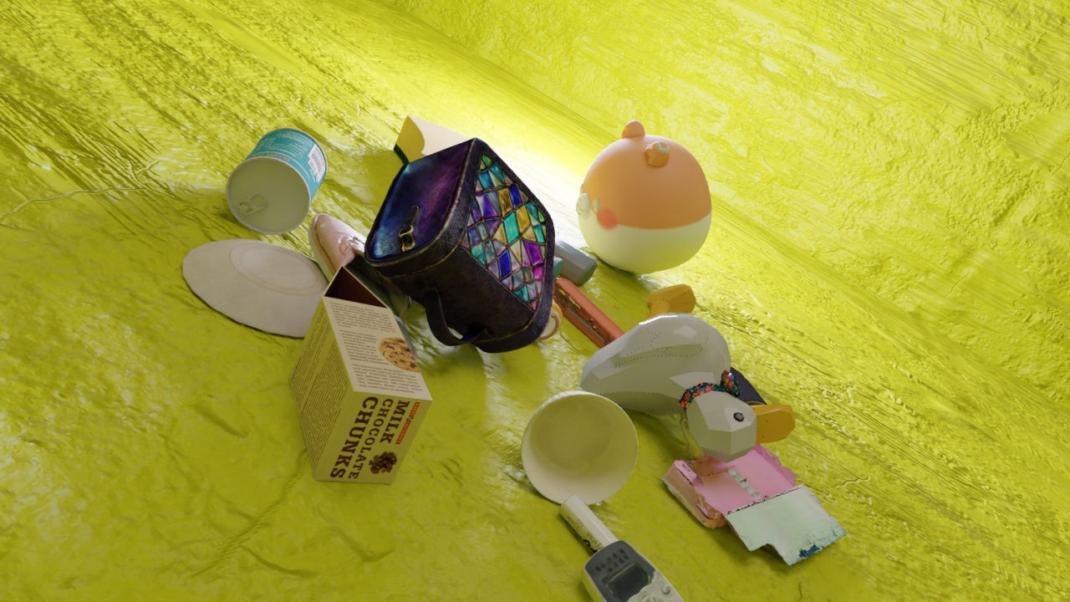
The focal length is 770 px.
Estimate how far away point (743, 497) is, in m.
0.891
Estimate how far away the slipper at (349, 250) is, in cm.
88.8
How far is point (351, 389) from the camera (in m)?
0.672
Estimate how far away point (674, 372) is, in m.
0.901
